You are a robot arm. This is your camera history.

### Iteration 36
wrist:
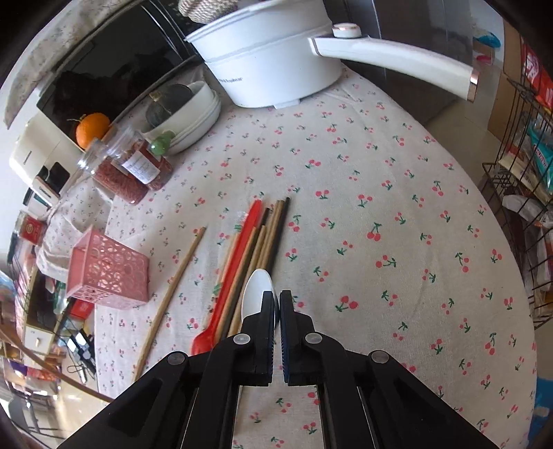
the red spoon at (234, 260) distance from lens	8.0 inches.
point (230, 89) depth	10.8 inches.

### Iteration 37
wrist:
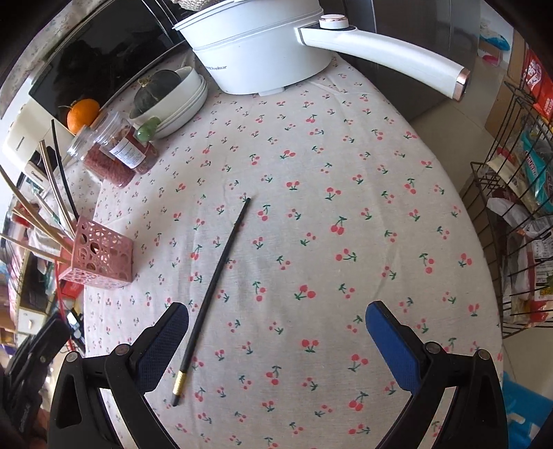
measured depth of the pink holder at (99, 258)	7.6 inches.
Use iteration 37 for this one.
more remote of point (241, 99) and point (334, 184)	Point (241, 99).
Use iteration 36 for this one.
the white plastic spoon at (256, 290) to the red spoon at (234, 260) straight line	3.1 inches.
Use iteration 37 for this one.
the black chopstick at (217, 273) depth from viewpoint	7.9 inches.
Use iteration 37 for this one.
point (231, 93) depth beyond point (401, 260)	5.1 inches.
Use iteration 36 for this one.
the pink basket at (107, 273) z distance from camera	7.1 inches.
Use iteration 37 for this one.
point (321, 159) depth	8.4 inches.
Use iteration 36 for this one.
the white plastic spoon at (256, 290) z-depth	5.1 inches.
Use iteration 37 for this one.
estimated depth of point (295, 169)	8.6 inches.
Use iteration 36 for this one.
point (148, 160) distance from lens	10.5 inches.
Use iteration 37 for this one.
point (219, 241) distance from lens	8.5 inches.
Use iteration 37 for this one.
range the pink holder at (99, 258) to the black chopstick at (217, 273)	6.4 inches.
